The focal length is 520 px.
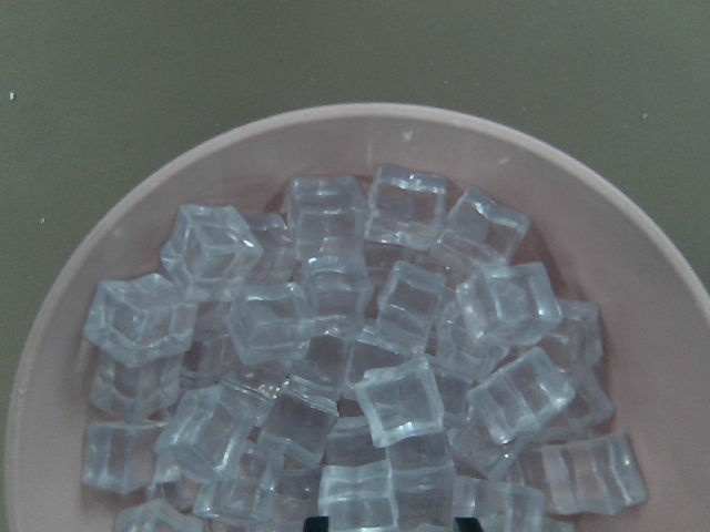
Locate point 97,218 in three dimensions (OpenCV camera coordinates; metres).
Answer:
(-0.121, -0.024, 0.242)

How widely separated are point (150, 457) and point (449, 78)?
194mm

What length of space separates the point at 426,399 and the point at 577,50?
17.0 centimetres

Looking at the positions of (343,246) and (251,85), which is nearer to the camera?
(343,246)

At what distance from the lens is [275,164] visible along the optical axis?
158mm

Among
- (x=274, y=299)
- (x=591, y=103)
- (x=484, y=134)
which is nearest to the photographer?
(x=484, y=134)

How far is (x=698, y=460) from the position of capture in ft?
0.48

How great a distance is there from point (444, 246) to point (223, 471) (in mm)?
104

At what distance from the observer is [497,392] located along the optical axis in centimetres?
16.9

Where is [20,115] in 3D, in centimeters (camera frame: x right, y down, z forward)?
(-15.9, -7.3, 24.3)

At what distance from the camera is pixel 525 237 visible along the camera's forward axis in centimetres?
17.0

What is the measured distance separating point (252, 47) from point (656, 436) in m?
0.22

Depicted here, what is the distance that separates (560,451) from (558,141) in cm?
13.2

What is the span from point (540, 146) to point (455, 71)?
11.6cm

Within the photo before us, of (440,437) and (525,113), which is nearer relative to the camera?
(440,437)

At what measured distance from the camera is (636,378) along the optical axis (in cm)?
16.9

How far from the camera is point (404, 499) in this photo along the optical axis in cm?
17.8

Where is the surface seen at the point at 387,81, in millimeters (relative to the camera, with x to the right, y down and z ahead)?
(15, -85, 234)

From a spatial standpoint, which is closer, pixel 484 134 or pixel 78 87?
pixel 484 134

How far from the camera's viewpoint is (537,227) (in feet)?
0.56

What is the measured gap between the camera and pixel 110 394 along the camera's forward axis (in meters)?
0.16

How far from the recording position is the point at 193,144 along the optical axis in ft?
0.79

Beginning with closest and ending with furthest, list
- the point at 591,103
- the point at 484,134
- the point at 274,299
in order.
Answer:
1. the point at 484,134
2. the point at 274,299
3. the point at 591,103
